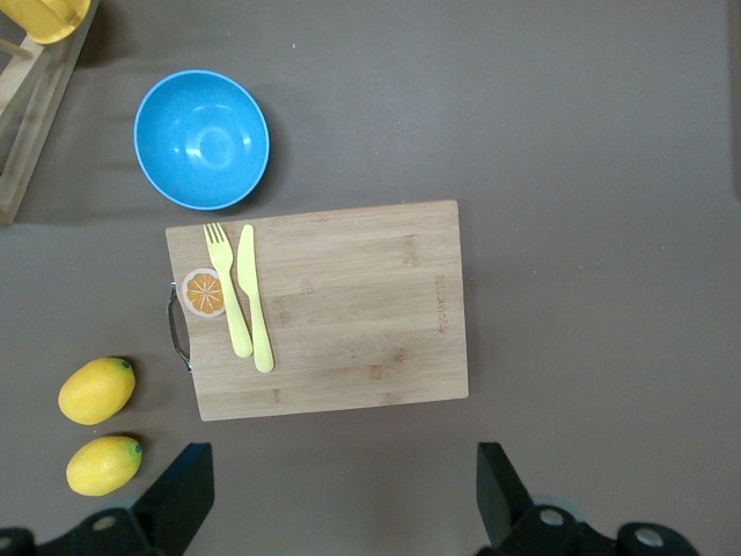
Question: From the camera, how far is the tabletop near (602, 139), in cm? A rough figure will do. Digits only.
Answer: 50

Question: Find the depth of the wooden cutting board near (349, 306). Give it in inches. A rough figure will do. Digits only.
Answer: 21

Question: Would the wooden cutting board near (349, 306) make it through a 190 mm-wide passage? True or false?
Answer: false

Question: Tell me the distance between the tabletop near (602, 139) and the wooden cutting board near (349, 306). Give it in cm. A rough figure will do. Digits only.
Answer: 34

